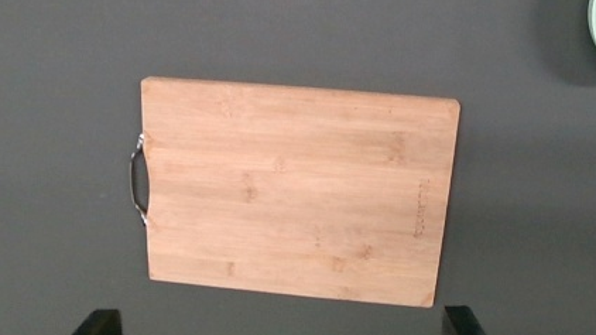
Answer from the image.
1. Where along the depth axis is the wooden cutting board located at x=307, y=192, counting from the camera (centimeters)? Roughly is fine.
59 centimeters.
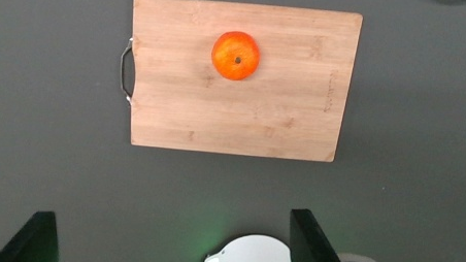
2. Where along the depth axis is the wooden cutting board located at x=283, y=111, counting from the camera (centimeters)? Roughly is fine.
62 centimeters.
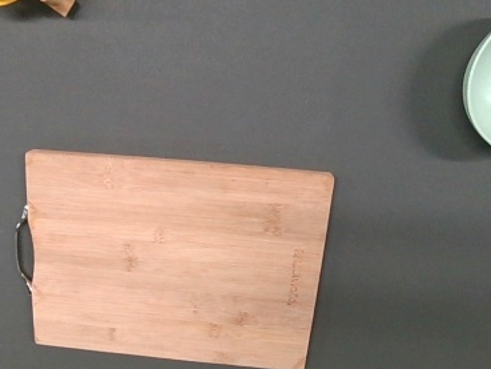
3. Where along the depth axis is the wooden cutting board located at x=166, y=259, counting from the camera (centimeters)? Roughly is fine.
58 centimeters.
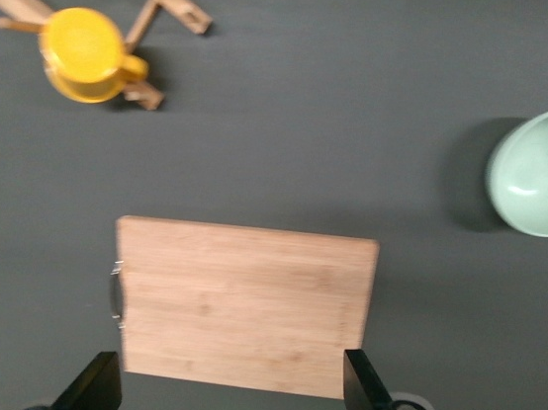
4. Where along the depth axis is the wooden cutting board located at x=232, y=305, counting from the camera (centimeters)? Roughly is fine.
51 centimeters.
